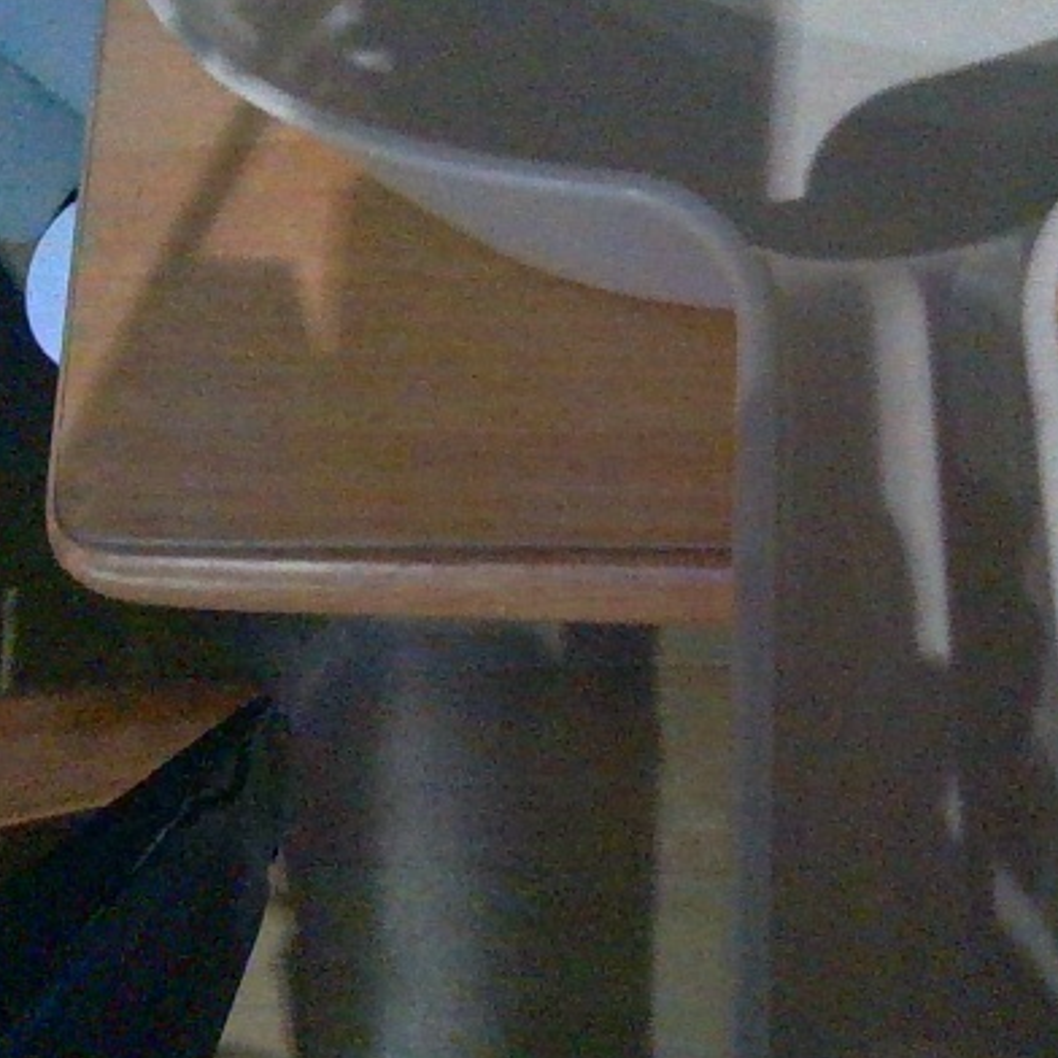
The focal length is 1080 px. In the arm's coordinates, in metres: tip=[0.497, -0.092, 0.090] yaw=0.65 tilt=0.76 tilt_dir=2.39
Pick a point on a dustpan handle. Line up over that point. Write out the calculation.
Dustpan handle: at (921, 751)
Where the gripper would land: (716, 746)
Error right in the picture ≈ 0.019 m
Error up in the picture ≈ 0.000 m
Picture right, in the arm's axes = (cos(yaw), sin(yaw)) = (cos(0.65), sin(0.65)) = (0.796, 0.605)
Picture up, in the arm's axes = (-sin(yaw), cos(yaw)) = (-0.605, 0.796)
Move = error right · picture right + error up · picture up = 0.019 · (0.796, 0.605) + 0.000 · (-0.605, 0.796) = (0.015, 0.011) m
New position = tip + move = (0.497, -0.092) + (0.015, 0.011) = (0.512, -0.081) m
Distance to move = √(0.015² + 0.011²) = 0.019 m
Lined up before the move (within 0.02 m)? 0.019 < 0.02, so yes
